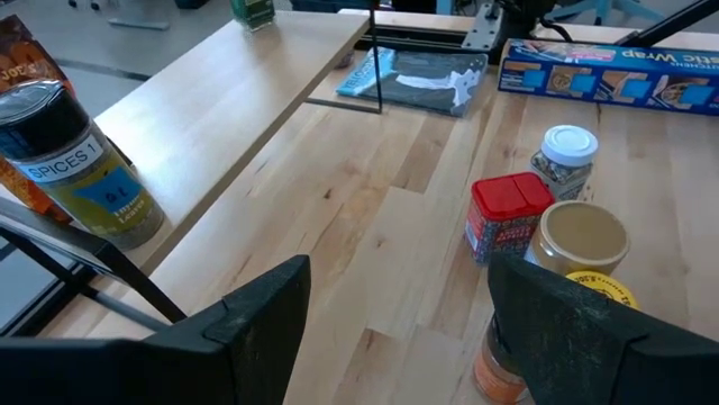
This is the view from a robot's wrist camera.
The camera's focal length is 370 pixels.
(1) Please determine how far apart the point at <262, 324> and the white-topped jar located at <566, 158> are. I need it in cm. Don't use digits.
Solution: thirty-three centimetres
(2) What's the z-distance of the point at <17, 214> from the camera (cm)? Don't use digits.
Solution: twenty-four centimetres
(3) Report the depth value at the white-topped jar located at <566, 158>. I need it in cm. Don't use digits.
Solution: thirty-two centimetres
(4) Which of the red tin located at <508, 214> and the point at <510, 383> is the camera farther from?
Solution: the red tin located at <508, 214>
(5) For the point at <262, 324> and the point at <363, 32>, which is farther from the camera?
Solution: the point at <363, 32>
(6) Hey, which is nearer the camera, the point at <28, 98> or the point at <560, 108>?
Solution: the point at <28, 98>
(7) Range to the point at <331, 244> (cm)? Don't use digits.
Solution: forty-one centimetres
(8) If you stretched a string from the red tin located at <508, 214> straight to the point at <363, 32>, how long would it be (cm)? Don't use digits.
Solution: twenty-nine centimetres
